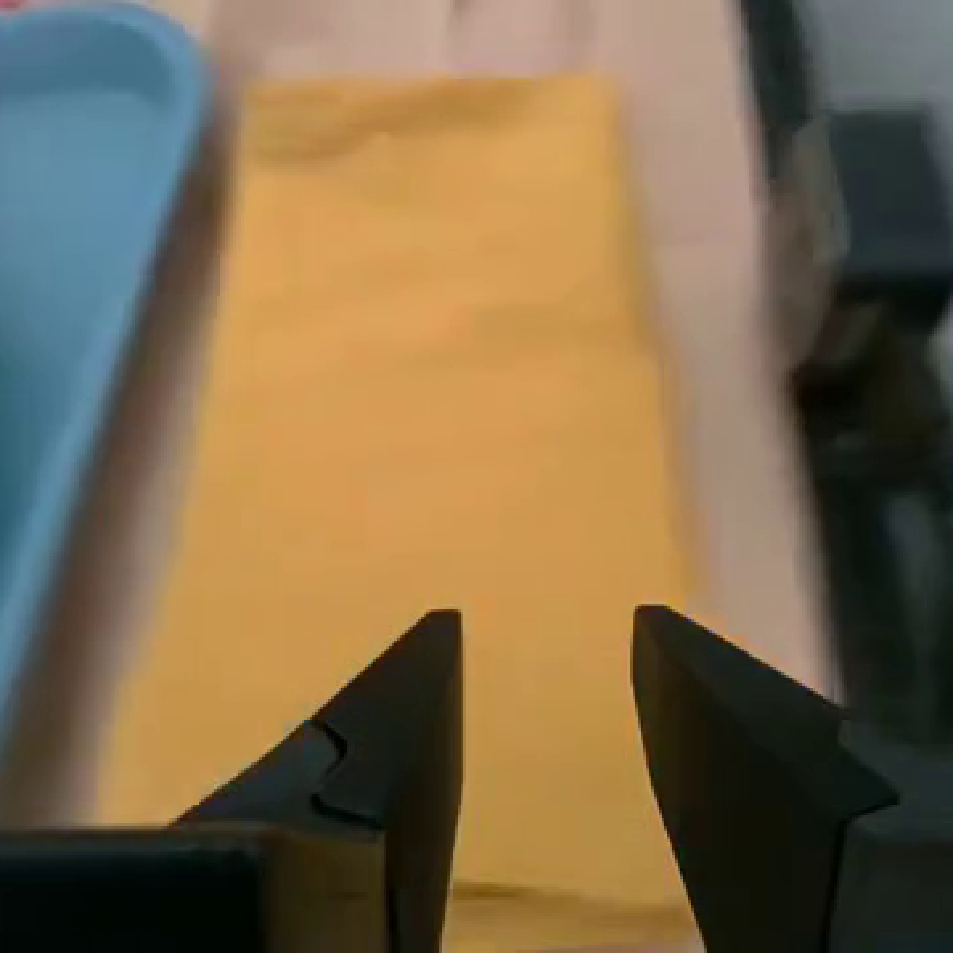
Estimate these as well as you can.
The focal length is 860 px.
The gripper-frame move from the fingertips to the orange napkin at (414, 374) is 2 cm to the left, 1 cm up and 12 cm forward.
